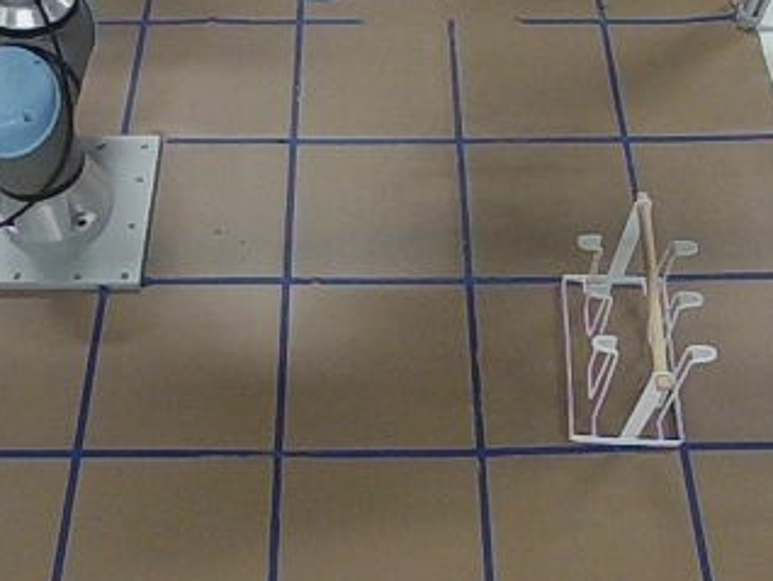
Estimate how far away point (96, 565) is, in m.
1.00
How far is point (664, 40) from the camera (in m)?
1.40
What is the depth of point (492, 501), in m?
1.03
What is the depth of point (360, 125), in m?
1.31
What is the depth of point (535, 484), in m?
1.04
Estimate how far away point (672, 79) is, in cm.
135.4
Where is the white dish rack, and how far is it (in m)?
(630, 370), 1.107 m
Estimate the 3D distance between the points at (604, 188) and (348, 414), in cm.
48.9
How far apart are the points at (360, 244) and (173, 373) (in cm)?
30.1
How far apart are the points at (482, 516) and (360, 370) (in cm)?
23.3
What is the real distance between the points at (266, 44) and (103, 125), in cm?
28.1
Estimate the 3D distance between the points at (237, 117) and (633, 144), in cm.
57.6
